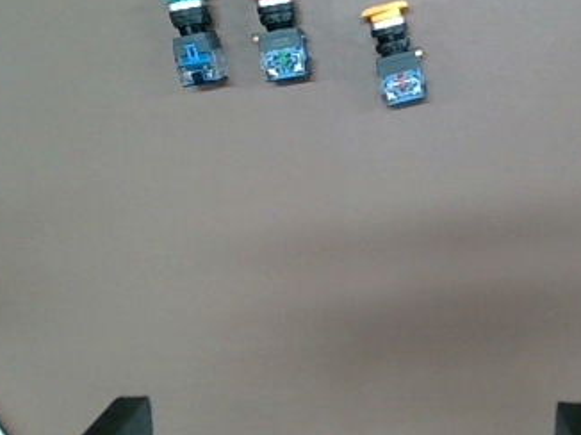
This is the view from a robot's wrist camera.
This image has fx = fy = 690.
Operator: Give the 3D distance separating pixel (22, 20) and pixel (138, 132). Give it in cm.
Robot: ~13.5 cm.
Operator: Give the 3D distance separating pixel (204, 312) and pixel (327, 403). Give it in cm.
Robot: ~13.6 cm.
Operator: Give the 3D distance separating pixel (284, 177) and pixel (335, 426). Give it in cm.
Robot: ~22.9 cm.
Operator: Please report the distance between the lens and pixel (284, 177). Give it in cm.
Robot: ~59.9 cm.
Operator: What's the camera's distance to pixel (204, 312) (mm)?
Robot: ~635 mm.
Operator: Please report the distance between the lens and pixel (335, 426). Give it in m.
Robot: ~0.634 m.
